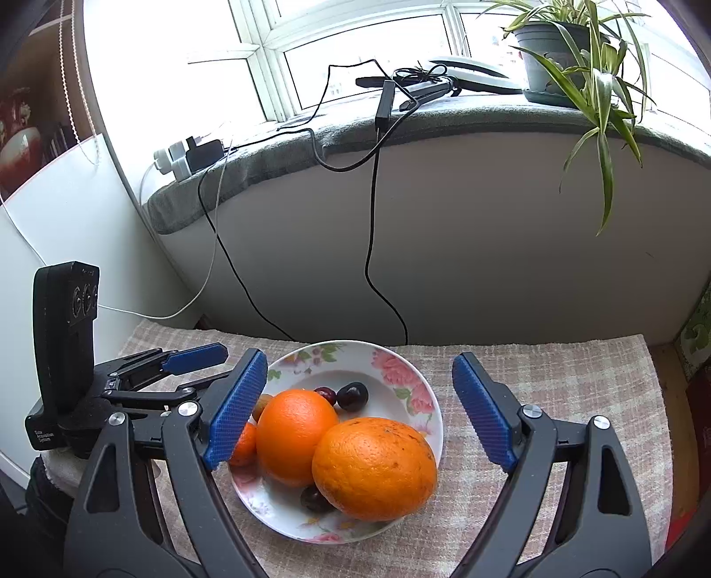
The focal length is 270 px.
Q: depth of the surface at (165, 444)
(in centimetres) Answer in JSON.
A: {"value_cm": 5.2}
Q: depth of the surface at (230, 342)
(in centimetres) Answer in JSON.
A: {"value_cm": 33.6}
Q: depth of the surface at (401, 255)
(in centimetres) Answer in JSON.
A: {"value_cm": 34.7}
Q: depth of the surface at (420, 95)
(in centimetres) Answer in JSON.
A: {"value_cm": 28.0}
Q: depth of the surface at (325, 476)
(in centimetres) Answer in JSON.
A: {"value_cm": 11.4}
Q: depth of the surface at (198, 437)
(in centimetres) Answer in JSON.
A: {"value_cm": 6.2}
